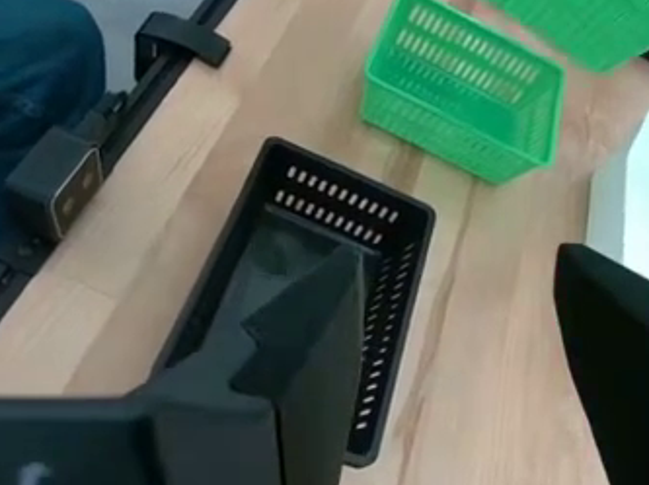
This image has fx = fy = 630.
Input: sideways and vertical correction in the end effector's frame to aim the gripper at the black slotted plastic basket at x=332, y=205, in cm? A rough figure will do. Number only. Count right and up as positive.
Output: (-5, -11)
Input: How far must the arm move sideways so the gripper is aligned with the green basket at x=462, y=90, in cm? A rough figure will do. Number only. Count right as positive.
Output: 4
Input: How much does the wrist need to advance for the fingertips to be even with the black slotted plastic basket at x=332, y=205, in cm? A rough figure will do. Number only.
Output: 27
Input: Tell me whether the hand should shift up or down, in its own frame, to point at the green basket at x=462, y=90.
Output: down
